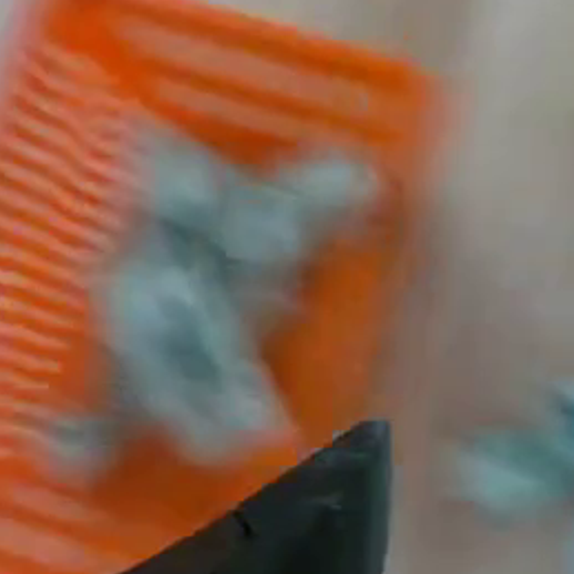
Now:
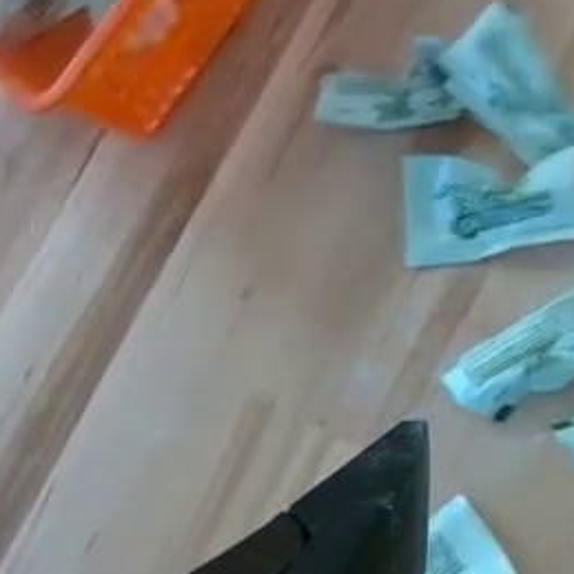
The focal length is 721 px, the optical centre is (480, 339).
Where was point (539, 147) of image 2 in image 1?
out of view
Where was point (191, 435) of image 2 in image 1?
out of view
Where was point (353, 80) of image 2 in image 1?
[499, 447]
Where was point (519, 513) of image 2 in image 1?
out of view
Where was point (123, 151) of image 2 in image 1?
out of view
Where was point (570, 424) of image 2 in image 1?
out of view
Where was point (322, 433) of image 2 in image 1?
out of view
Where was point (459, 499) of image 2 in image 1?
out of view
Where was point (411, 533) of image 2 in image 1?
on the gripper
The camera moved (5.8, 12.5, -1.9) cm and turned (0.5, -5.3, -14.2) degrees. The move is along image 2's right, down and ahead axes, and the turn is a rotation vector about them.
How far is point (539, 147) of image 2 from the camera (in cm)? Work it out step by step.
In image 1: out of view, so can't triangulate
Estimated depth ≈ 23.1 cm
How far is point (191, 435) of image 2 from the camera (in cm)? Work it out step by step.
In image 1: out of view, so can't triangulate
Estimated depth ≈ 22.7 cm
